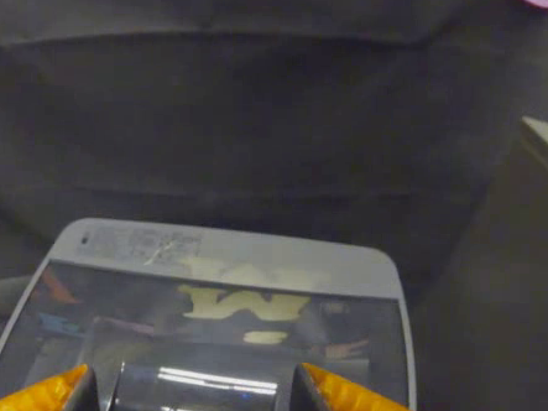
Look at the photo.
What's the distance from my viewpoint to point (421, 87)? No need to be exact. Depth: 25 inches.
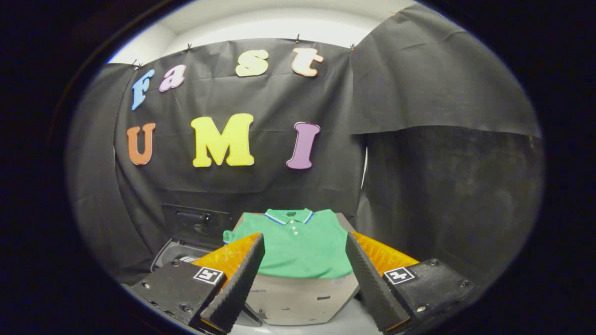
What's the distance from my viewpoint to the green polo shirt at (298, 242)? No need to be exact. Depth: 16 inches.
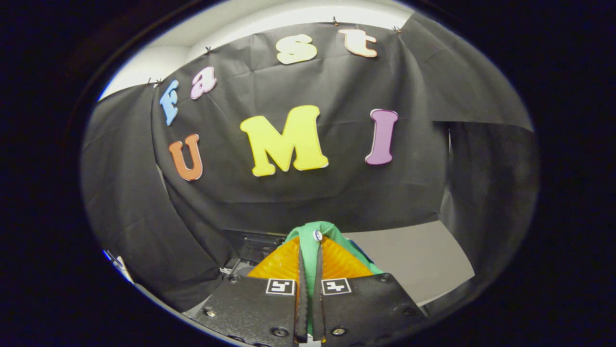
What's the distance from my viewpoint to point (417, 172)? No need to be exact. Depth: 26 inches.
